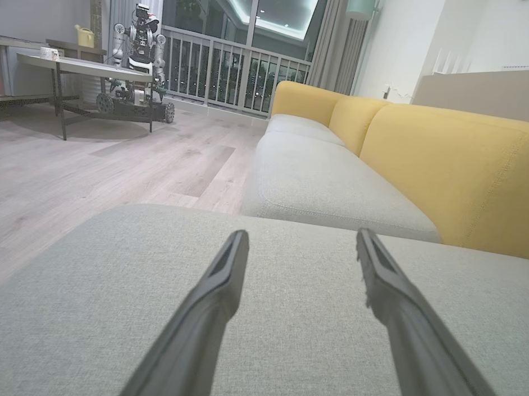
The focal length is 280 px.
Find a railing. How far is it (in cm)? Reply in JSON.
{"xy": [211, 77], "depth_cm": 341.1}
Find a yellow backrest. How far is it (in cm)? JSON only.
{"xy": [491, 171], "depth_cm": 70.9}
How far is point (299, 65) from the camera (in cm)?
341.1
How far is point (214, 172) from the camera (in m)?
1.698
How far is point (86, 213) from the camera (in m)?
1.030
